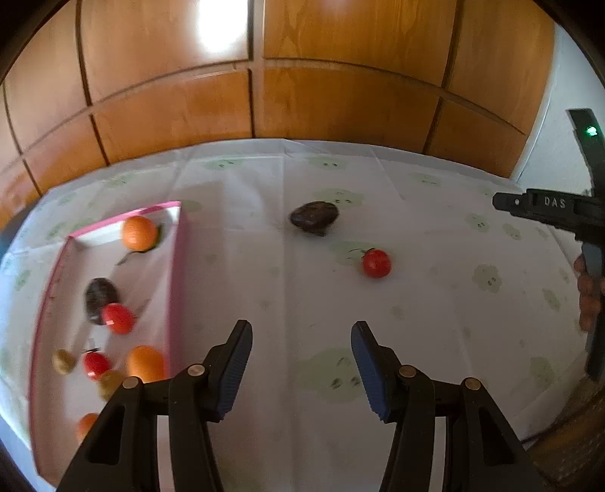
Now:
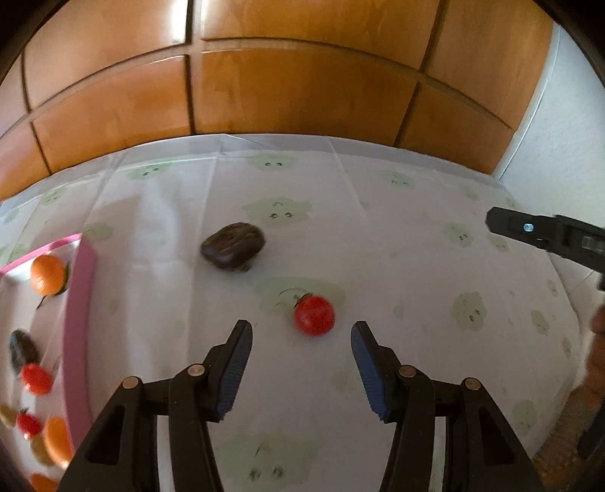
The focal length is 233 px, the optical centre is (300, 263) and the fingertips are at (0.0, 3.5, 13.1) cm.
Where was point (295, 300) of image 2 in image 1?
[362, 254]
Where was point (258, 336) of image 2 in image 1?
[336, 279]
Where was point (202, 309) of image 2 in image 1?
[293, 259]
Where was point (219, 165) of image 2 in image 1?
[287, 163]
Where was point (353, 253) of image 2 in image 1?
[398, 229]
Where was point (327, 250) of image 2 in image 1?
[379, 226]
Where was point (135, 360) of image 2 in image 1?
[236, 297]
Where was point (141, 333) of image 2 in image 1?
[241, 276]
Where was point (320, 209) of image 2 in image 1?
[371, 198]
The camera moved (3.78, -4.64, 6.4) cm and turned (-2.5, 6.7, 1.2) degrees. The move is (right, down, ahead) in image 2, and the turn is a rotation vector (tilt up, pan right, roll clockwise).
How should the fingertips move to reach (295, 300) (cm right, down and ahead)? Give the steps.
In image 1: (362, 254)
Lens distortion: small
Without the rotation = (362, 254) rotated by (2.5, -6.7, -1.2) degrees = (333, 243)
Shift in y = 243 − 300 = -57 px
Pixels from centre = 243 − 263 = -20 px
Depth = (focal length × move down − pixels from centre × move ahead) / shift = (233 × (-4.64) − (-20) × 6.4) / (-57) = (-1081.12 − (-128)) / (-57) = -953.12 / (-57) = 16.7 cm
Right of the camera = (x − centre x) × depth / focal length = (295 − 300) × 16.7 / 233 = -0.4 cm
Down from the camera = (y − centre y) × depth / focal length = (300 − 263) × 16.7 / 233 = 2.7 cm
Offset = (right, down, depth) − fingertips = (-0.4, 2.7, 16.7) − (0.0, 3.5, 13.1) = (-0.4, -0.8, 3.6) cm
Between the fingers? no
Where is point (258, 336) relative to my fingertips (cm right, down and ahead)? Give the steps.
In image 1: (336, 279)
Lens distortion: small
Without the rotation = (336, 279) rotated by (2.5, -6.7, -1.2) degrees = (309, 268)
Shift in y = 268 − 336 = -68 px
Pixels from centre = 268 − 263 = 5 px
Depth = (focal length × move down − pixels from centre × move ahead) / shift = (233 × (-4.64) − 5 × 6.4) / (-68) = (-1081.12 − 32) / (-68) = -1113.12 / (-68) = 16.4 cm
Right of the camera ≈ -3.1 cm
Down from the camera ≈ 5.3 cm
Offset = (right, down, depth) − fingertips = (-3.1, 5.3, 16.4) − (0.0, 3.5, 13.1) = (-3.1, 1.8, 3.3) cm
Between the fingers? no
